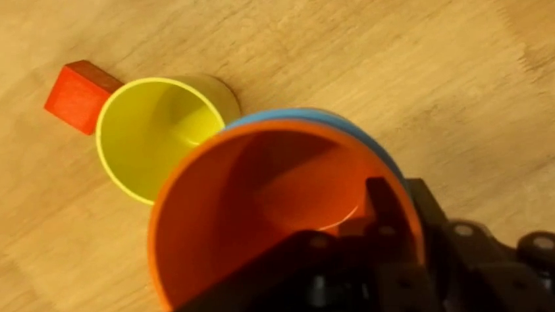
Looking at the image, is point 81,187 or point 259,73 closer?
point 259,73

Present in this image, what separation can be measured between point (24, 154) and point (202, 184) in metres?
0.266

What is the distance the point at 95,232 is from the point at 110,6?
0.180m

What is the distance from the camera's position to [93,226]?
402mm

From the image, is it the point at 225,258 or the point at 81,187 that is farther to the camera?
the point at 81,187

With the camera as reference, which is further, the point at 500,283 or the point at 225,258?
the point at 225,258

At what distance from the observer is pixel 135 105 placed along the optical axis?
1.009 ft

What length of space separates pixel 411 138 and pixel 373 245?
0.238 meters

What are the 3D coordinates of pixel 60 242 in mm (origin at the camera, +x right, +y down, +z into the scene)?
(-179, 72, 412)

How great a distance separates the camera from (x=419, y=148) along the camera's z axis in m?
0.346

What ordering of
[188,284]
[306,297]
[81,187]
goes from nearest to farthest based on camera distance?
[306,297]
[188,284]
[81,187]

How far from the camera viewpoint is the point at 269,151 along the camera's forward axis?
0.213m

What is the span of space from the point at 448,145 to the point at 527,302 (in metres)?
0.267

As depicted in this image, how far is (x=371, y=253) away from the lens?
118 millimetres

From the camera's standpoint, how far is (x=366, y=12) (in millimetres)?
322

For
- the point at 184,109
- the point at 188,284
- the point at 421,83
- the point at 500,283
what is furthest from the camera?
the point at 184,109

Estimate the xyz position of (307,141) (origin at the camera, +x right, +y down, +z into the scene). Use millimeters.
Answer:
(14, -6, 212)

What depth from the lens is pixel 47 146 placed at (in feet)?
1.263

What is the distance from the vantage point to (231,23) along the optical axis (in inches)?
13.24

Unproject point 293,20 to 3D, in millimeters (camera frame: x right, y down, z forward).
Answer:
(12, -93, 330)

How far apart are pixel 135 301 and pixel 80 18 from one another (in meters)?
0.233

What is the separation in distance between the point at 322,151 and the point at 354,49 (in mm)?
140

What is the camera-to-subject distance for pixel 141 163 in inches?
12.38
